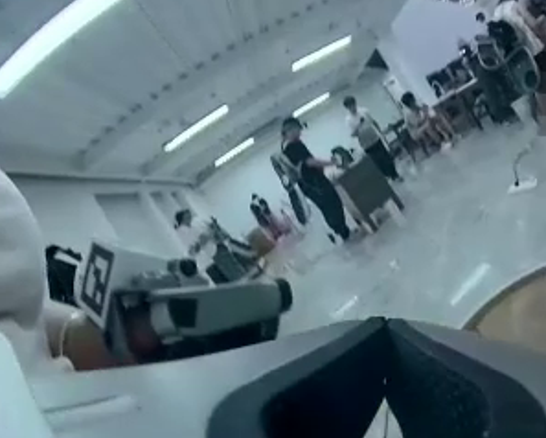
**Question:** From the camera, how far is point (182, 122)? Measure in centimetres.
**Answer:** 450cm

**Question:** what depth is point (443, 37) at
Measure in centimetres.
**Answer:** 365cm

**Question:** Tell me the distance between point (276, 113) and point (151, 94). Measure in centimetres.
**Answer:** 218cm

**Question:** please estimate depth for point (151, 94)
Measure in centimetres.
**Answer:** 353cm

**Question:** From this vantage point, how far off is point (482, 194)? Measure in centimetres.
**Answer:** 181cm

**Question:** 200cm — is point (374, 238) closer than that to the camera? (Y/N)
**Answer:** N

